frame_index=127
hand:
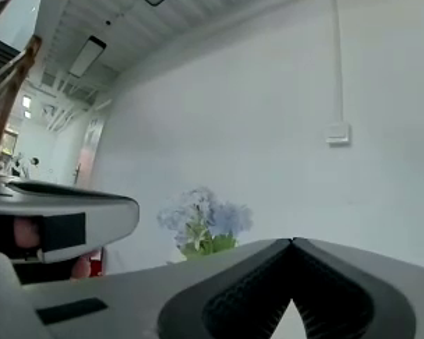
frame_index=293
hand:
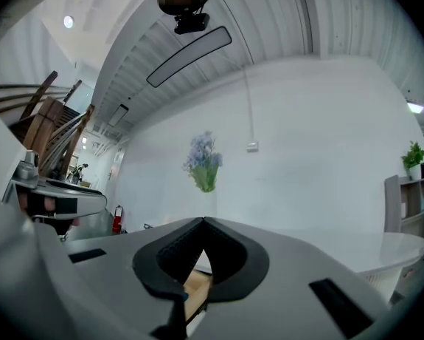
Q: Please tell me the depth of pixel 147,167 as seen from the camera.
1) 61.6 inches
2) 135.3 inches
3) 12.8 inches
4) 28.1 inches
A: 1)
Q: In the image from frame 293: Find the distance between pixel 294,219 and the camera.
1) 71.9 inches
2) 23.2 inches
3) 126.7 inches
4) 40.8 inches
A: 2)
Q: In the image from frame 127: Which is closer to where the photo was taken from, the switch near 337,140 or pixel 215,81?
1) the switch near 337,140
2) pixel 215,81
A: 1)
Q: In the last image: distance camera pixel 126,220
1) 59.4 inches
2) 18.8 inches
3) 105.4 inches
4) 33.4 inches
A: 1)
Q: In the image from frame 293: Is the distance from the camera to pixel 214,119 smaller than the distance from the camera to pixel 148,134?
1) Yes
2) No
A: 1)
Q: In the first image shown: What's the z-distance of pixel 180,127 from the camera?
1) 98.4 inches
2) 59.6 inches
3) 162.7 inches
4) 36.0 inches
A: 2)
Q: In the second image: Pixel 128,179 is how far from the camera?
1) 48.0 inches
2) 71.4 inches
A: 2)
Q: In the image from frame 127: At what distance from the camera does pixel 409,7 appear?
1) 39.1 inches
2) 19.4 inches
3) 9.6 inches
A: 2)
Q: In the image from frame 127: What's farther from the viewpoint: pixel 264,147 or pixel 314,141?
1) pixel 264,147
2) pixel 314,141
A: 1)
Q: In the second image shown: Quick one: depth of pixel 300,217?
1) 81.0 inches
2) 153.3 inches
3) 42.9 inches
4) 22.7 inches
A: 4)
